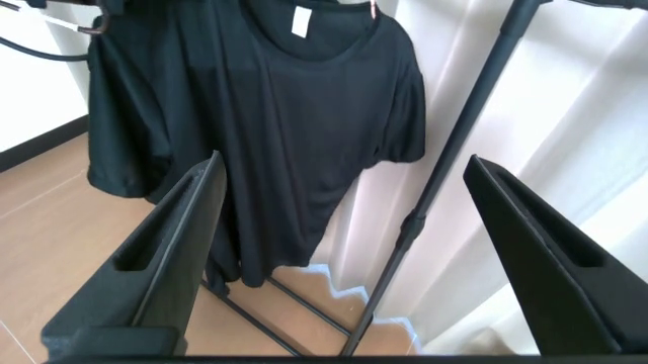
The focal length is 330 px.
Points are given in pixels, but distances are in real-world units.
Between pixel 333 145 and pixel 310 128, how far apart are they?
0.192 ft

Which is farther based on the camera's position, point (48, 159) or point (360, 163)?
point (48, 159)

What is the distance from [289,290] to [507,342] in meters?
0.762

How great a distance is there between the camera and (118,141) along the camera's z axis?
0.499 m

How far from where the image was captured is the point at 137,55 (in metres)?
0.452

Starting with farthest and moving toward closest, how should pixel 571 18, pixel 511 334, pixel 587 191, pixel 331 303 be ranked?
pixel 331 303 → pixel 511 334 → pixel 587 191 → pixel 571 18

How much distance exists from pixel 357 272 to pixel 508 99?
856 millimetres

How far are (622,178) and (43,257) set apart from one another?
68.31 inches

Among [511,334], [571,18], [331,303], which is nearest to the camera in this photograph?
[571,18]

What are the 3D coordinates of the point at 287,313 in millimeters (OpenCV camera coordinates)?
(-137, 502, 1249)

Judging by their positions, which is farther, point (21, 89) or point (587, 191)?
point (21, 89)

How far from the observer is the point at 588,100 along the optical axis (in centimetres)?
49.5

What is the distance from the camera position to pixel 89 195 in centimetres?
147.0

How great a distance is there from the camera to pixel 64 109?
64.32 inches

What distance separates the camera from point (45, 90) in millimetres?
1514

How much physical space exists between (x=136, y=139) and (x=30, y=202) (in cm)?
132.1

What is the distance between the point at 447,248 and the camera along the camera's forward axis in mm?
894

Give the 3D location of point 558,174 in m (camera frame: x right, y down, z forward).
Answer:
(0.418, -0.015, 0.576)

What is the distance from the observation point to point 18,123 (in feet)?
4.822

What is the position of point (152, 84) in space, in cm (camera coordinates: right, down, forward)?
(-25.1, -14.5, 47.7)

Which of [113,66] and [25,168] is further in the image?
[25,168]

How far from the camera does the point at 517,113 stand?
0.548 meters

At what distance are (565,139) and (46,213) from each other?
1.806 m
